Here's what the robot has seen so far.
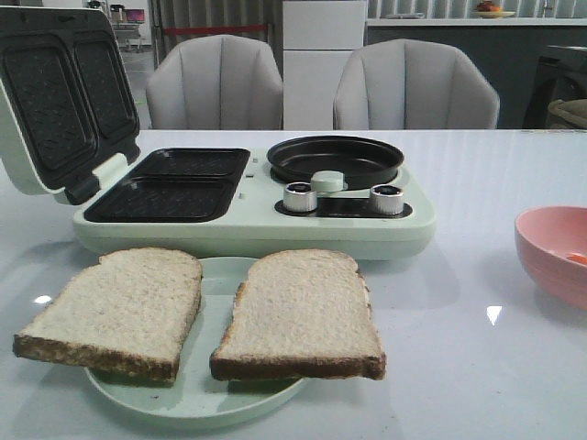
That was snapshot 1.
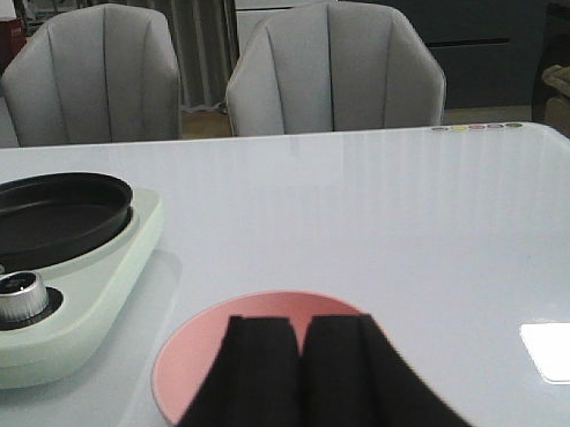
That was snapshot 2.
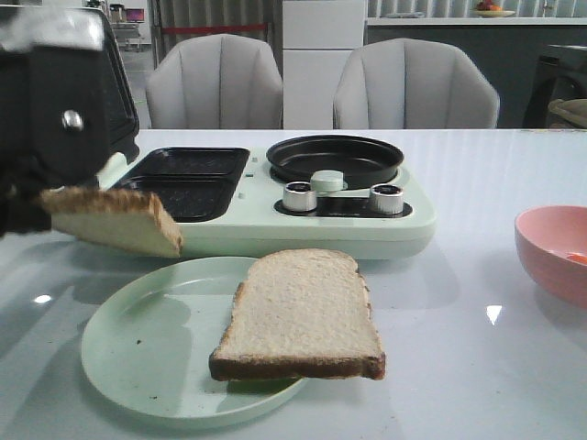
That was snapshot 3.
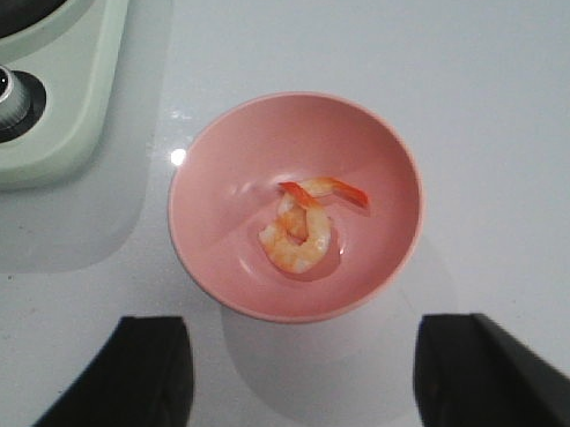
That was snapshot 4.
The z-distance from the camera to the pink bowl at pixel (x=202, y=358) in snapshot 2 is thirty-six centimetres.
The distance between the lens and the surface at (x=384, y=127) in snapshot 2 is one hundred thirty-two centimetres.
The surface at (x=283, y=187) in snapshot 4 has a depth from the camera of thirty-four centimetres.
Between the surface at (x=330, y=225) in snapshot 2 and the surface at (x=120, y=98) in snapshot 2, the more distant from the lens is the surface at (x=120, y=98) in snapshot 2.
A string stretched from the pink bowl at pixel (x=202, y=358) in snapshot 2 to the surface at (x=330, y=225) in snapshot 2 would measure twenty-nine centimetres.
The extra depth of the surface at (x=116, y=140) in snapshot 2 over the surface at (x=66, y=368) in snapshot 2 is one hundred thirty-one centimetres.
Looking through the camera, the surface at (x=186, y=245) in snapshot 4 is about thirty centimetres away.
